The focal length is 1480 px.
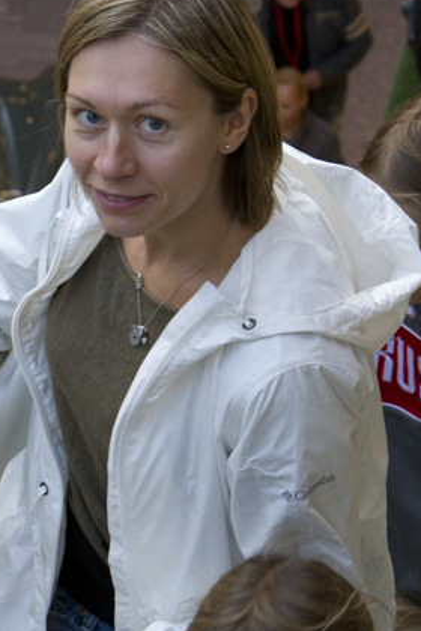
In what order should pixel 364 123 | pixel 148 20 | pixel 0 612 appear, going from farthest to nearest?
pixel 364 123 → pixel 0 612 → pixel 148 20

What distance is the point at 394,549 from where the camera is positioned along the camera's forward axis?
234 cm

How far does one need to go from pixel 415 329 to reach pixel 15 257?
0.62 metres

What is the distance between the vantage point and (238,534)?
5.79ft

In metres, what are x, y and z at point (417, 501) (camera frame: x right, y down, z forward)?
(0.32, 0.29, 2.31)

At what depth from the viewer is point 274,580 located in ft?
5.36

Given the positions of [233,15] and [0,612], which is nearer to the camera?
[233,15]

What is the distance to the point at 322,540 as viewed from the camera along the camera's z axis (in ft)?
5.69

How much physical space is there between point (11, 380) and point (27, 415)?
76 mm

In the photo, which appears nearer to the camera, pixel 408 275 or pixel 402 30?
pixel 408 275

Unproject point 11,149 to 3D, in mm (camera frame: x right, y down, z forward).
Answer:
(-790, -658, 5886)

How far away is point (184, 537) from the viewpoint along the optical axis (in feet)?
5.93

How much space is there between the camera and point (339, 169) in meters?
1.97

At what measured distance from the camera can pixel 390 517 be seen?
234cm

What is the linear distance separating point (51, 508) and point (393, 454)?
626 mm

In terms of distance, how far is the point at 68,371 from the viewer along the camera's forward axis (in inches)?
75.9

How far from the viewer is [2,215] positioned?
6.62 ft

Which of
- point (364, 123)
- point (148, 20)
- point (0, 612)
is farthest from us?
point (364, 123)

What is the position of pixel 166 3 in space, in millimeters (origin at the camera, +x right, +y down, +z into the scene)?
(-51, -353, 1699)

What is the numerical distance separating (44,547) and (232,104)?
0.66 meters

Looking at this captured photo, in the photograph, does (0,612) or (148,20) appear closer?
(148,20)

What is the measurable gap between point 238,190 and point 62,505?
1.58 ft

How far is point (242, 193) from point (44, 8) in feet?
24.8
